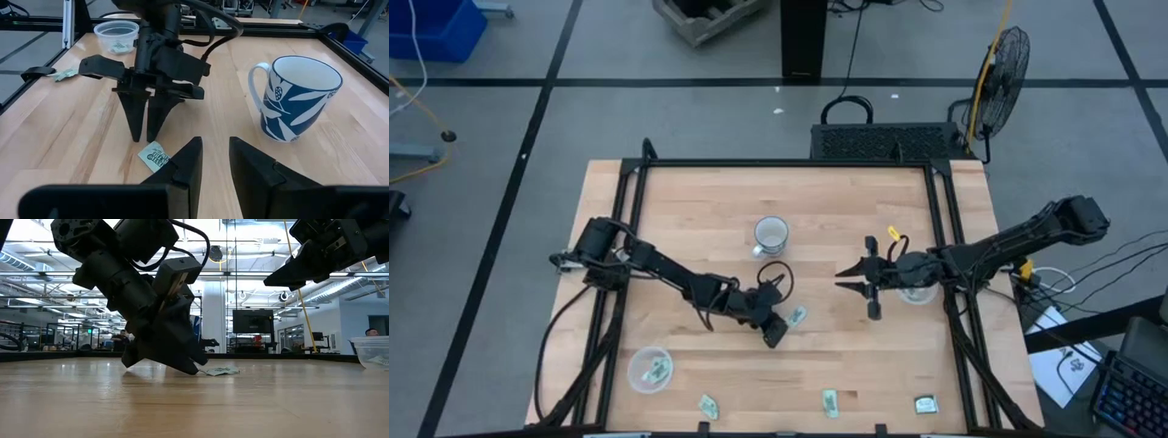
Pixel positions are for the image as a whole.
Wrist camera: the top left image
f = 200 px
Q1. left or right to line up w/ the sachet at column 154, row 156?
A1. left

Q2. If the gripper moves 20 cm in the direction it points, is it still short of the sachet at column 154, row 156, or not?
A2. no

